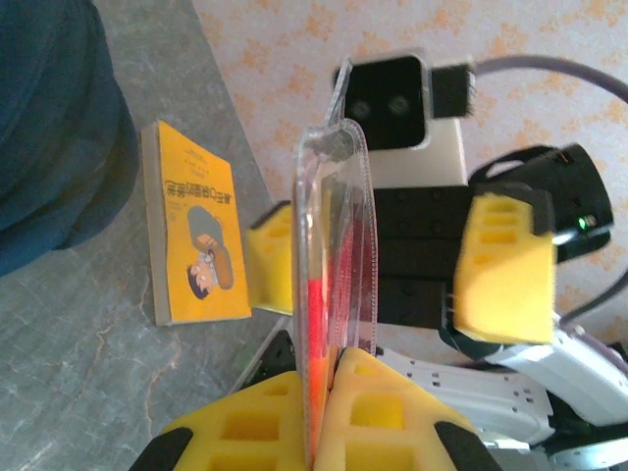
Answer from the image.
what is distance of the spot at (x=535, y=30) to the camera
Answer: 0.535 meters
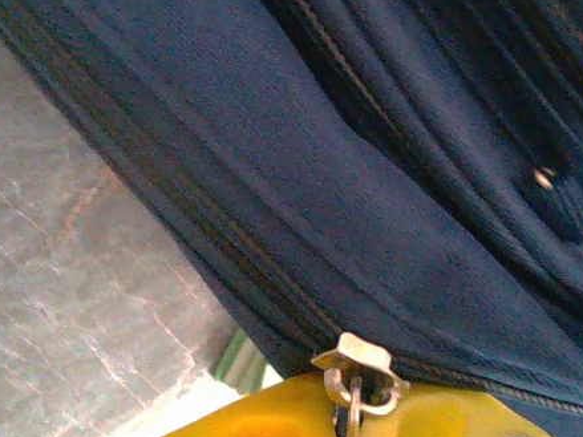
what is distance of the spot at (x=16, y=384) to the camera
Answer: 0.168 meters
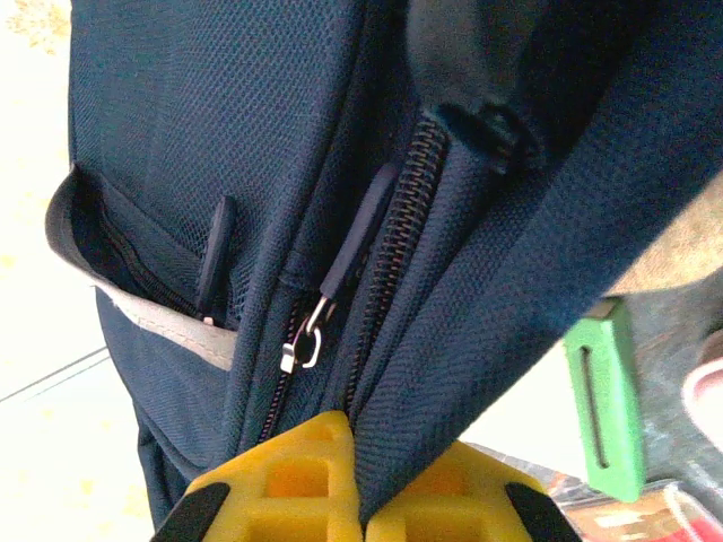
what is distance of the spot at (x=626, y=462) to the camera
Answer: 0.183 meters
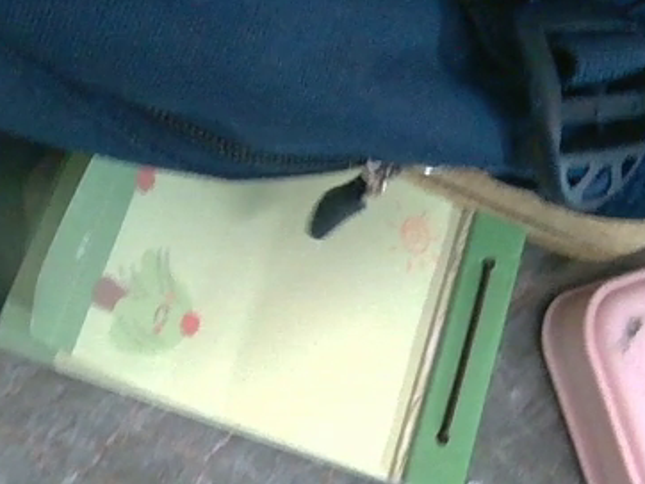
what is distance of the spot at (x=515, y=203) to the camera
Answer: 0.228 meters
